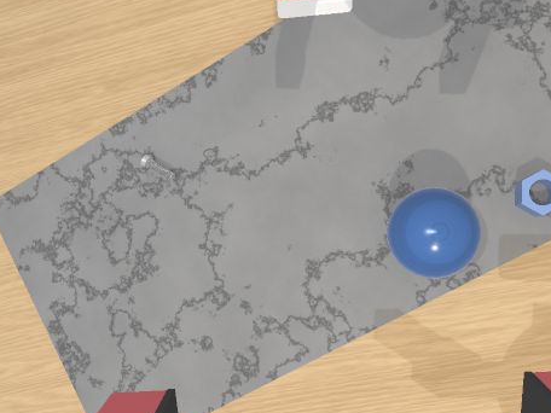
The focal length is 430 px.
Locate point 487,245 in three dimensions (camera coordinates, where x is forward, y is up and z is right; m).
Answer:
(0.279, -0.027, 0.144)

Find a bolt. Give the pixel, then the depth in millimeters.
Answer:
(156,167), 329 millimeters

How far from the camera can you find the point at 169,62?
0.343m

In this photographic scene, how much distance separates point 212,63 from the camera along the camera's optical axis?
0.335 m

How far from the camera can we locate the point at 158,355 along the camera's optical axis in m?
0.325

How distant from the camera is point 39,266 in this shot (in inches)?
13.88

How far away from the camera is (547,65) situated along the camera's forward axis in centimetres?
28.1

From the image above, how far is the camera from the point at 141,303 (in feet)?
1.086

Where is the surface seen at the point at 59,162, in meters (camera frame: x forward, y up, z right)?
(0.355, 0.033, -0.168)

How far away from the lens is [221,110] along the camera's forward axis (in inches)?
12.95

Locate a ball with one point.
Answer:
[434,232]

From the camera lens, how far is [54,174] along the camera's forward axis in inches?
13.99
